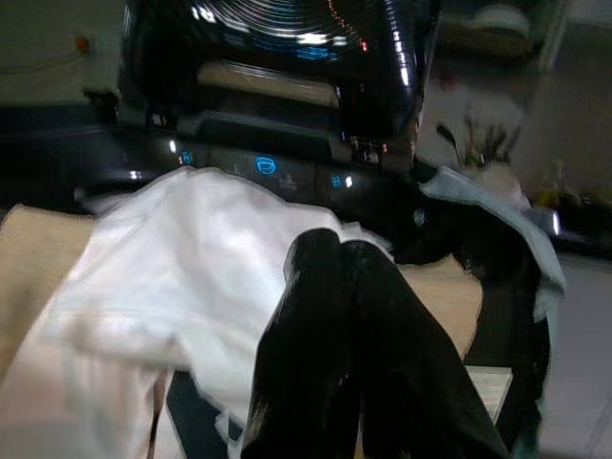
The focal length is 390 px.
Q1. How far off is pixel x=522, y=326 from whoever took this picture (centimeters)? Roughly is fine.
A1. 29 cm.

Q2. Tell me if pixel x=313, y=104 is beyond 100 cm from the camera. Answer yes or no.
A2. No.

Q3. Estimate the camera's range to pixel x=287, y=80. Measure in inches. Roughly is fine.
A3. 23 in.

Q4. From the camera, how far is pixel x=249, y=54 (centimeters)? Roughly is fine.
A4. 56 cm.

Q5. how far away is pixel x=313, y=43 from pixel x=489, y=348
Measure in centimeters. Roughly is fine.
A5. 46 cm.

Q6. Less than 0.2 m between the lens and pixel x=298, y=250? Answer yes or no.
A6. Yes.

